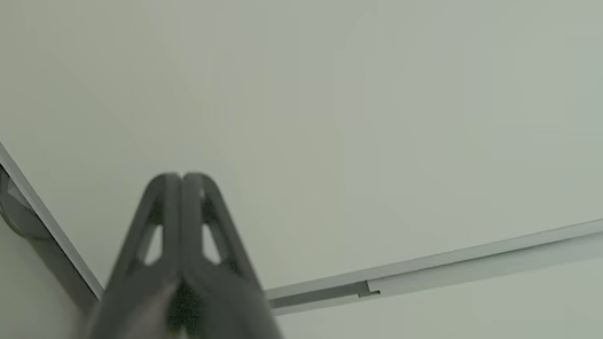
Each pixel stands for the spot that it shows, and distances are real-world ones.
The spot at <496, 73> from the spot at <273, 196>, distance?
About 0.318 m
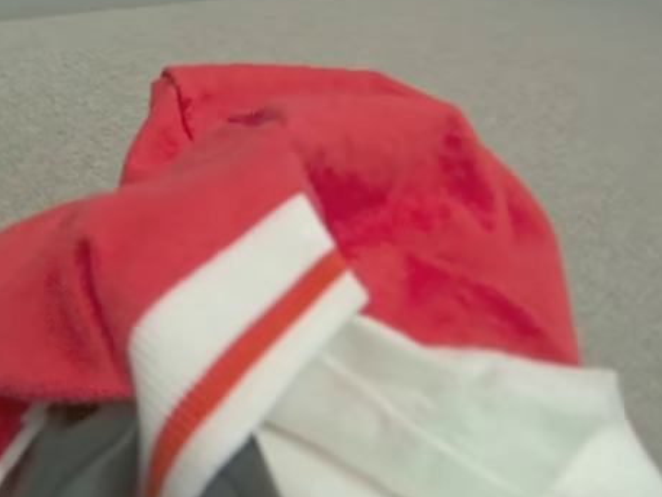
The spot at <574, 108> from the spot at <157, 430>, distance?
About 0.413 m
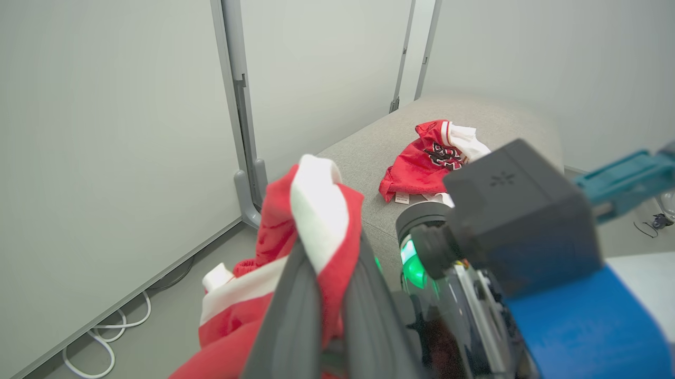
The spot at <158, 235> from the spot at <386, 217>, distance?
About 0.538 m
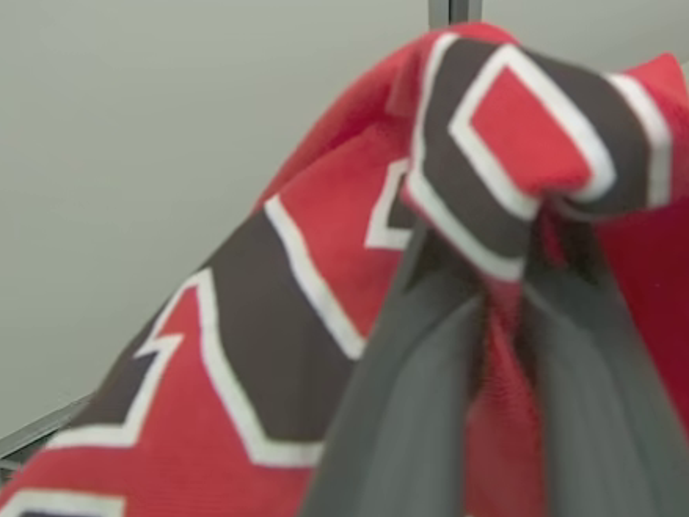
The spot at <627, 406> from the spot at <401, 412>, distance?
About 0.019 m
